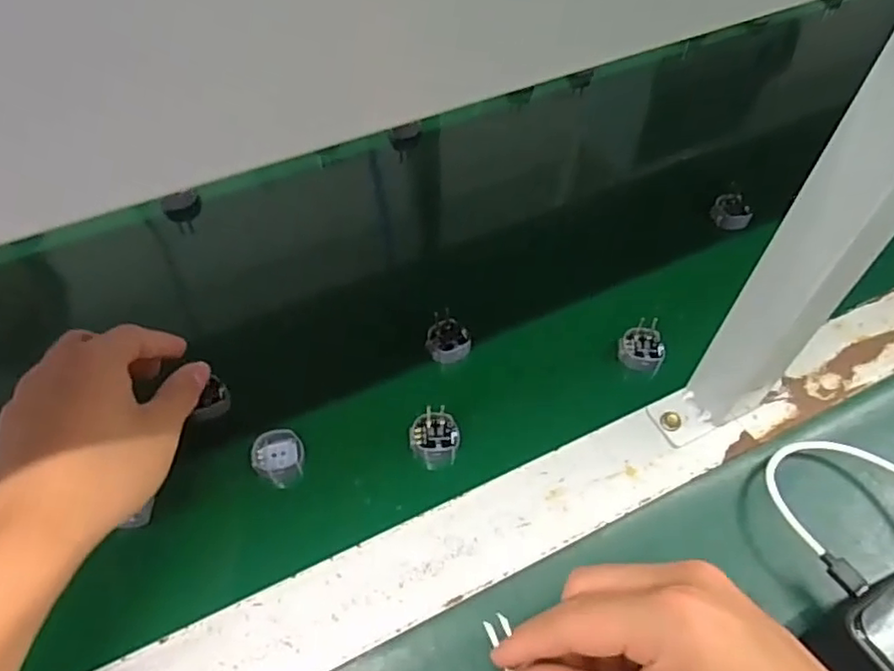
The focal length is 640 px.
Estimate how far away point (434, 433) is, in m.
0.370
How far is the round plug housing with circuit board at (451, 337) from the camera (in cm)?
42.5
